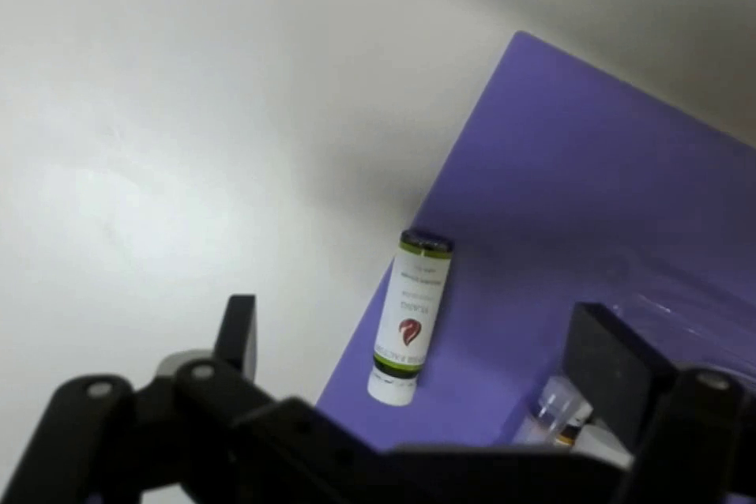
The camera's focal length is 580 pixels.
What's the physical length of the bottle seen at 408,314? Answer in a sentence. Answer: Along its longest axis, the bottle seen at 408,314 measures 8.2 centimeters.
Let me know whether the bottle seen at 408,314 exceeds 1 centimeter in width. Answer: Yes
